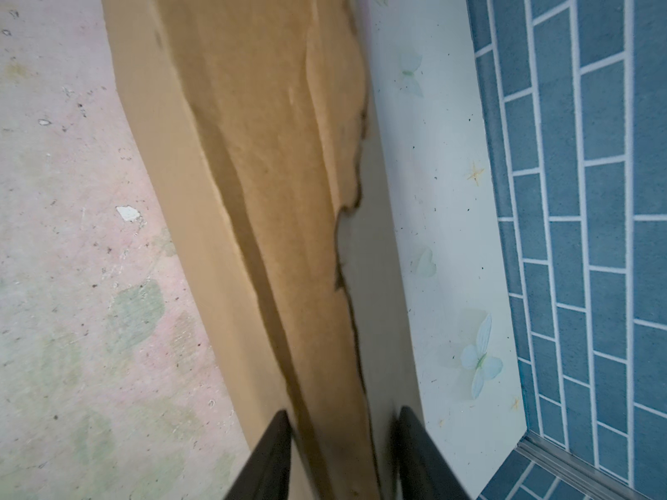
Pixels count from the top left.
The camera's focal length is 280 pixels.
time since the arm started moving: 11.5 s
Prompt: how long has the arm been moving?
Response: the arm has been moving for 11.5 seconds.

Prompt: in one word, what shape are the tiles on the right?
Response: rectangular

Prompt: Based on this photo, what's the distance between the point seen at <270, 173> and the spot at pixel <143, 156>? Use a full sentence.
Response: The straight-line distance between the point seen at <270, 173> and the spot at pixel <143, 156> is 0.164 m.

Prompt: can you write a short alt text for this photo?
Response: a gripper reaches down to a torn brown cardboard box on a worn, faintly patterned surface.

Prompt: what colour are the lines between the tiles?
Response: white or very light grey

